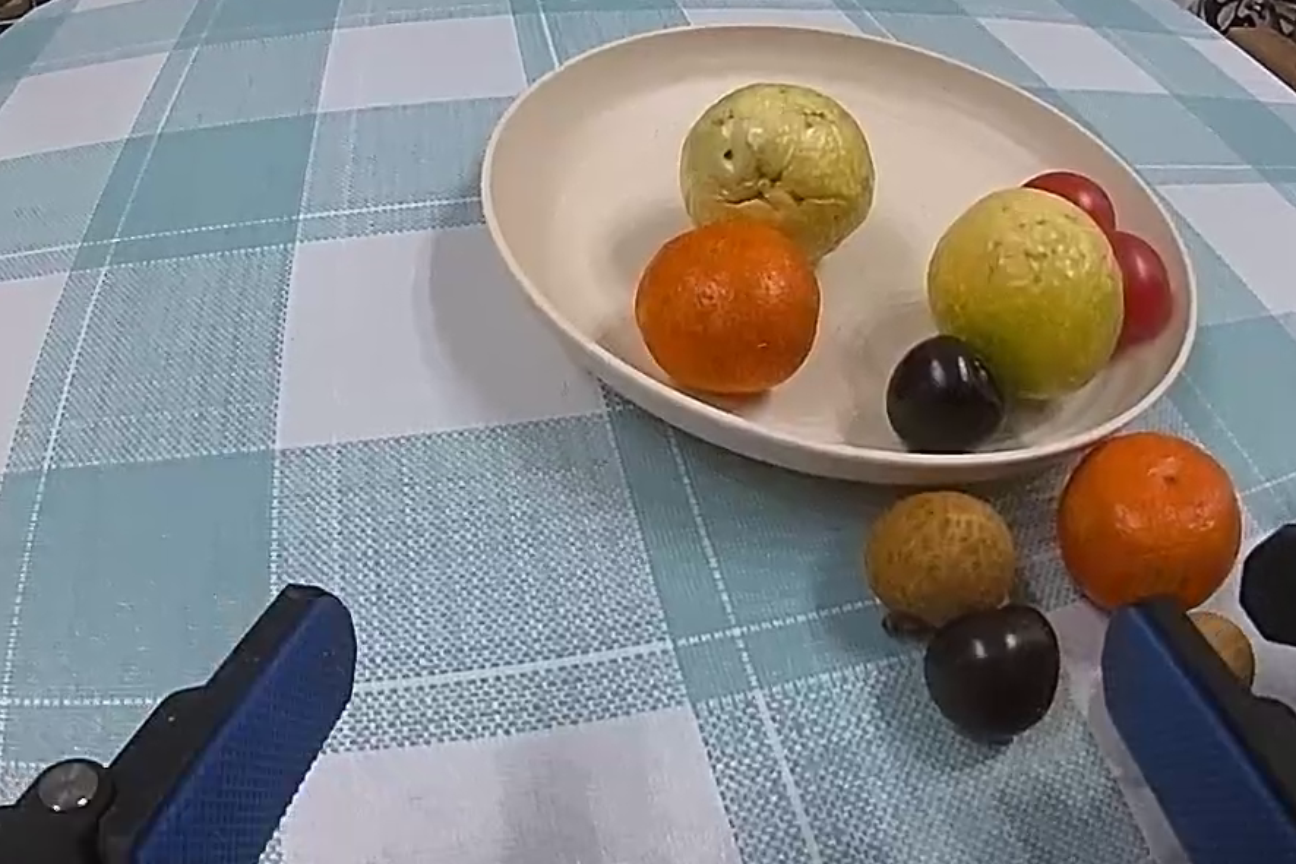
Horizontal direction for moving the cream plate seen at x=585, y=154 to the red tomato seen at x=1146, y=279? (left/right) right
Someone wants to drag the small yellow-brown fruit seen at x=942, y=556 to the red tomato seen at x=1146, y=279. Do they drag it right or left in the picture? right
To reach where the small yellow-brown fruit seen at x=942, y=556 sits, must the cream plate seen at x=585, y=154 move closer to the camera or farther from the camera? closer
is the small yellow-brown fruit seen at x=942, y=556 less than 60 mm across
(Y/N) Y
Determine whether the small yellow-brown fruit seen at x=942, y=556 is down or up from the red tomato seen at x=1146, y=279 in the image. down
